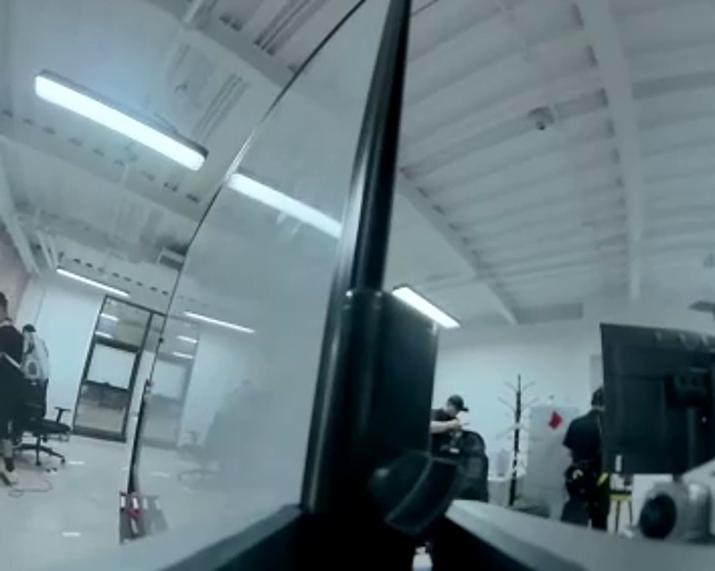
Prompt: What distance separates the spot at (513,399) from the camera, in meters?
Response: It's roughly 2.966 m from the lens.

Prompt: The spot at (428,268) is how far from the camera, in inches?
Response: Estimated at 120.3 in.

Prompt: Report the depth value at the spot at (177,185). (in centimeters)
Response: Roughly 231.5 cm from the viewpoint.

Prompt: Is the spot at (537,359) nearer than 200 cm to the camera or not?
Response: Nope

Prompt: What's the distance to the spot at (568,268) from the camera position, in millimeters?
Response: It's 2562 mm away.

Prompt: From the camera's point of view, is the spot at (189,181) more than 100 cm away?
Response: Yep

